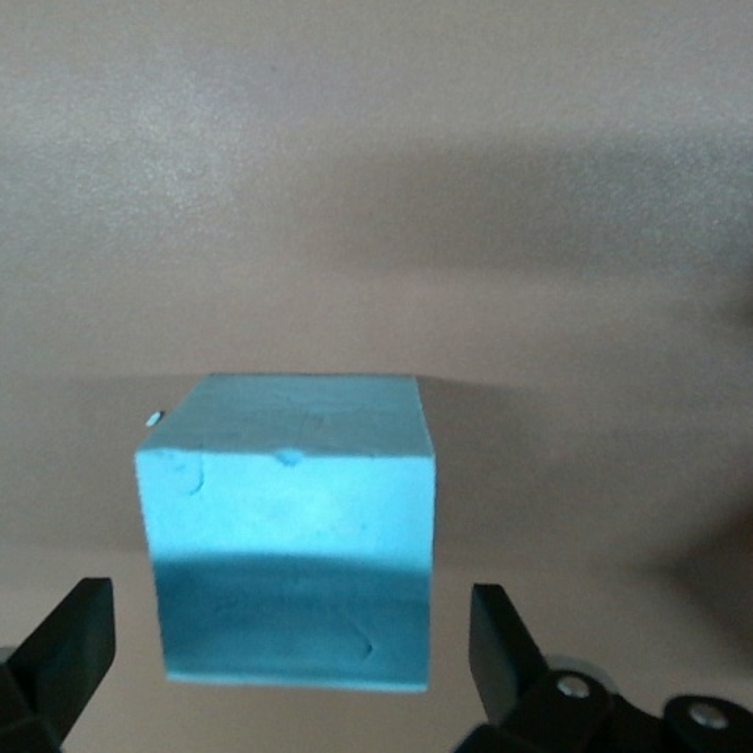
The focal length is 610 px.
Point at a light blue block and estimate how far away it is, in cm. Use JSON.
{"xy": [286, 487], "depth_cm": 12.6}
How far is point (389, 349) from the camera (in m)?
0.175
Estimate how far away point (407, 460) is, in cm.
12.3
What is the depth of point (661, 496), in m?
0.182
